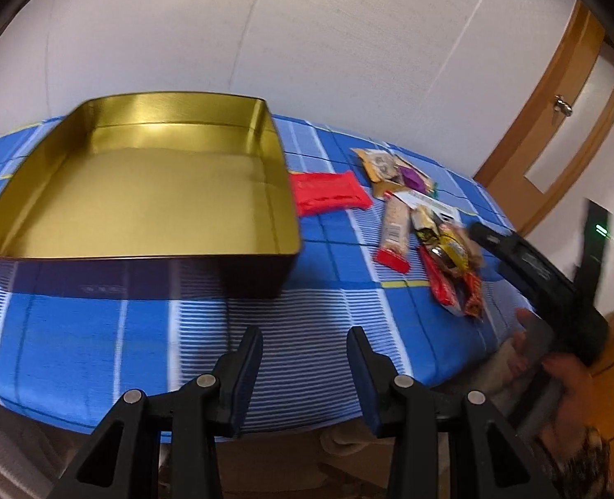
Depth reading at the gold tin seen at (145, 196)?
7.8 in
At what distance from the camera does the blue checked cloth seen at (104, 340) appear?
4.5 in
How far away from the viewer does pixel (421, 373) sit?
6.9 in
